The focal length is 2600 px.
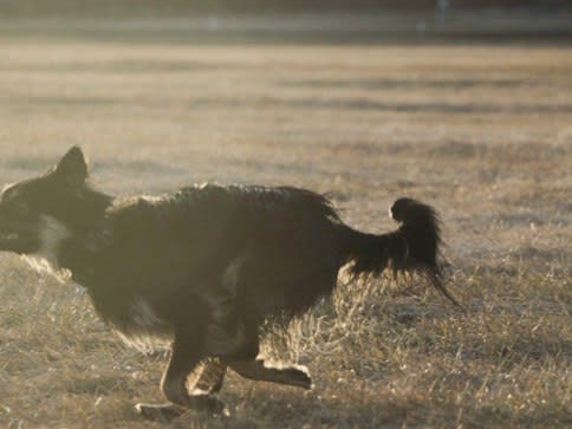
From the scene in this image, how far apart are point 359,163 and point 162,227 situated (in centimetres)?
1911

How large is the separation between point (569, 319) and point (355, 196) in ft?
32.7

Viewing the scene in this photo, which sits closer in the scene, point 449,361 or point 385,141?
point 449,361

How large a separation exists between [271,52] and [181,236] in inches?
2642

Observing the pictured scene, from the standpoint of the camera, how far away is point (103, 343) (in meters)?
15.3

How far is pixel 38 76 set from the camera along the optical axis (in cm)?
6200

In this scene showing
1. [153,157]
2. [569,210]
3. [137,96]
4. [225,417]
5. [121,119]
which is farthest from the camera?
[137,96]

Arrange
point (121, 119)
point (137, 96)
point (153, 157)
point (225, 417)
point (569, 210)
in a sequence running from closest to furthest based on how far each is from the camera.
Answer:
1. point (225, 417)
2. point (569, 210)
3. point (153, 157)
4. point (121, 119)
5. point (137, 96)

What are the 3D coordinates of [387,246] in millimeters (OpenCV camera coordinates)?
(502, 158, 12886)

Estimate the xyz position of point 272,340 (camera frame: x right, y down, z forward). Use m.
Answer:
(-0.07, 0.64, 13.04)

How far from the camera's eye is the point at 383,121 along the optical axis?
42927 mm

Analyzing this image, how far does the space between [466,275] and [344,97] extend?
33248 mm

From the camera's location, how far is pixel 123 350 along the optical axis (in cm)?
1505

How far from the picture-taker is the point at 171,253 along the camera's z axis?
12.4 meters

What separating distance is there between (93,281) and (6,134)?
2423 centimetres

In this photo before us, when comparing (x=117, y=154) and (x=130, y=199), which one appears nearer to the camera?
(x=130, y=199)

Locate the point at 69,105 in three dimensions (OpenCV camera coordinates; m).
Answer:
(-3.97, -1.99, 47.58)

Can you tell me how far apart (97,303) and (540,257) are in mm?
7643

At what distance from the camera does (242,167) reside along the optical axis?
2996 cm

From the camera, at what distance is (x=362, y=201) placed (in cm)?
2538

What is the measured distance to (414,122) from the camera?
42.6m

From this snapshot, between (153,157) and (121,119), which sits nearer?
(153,157)

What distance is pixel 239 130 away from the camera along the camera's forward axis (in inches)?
1542
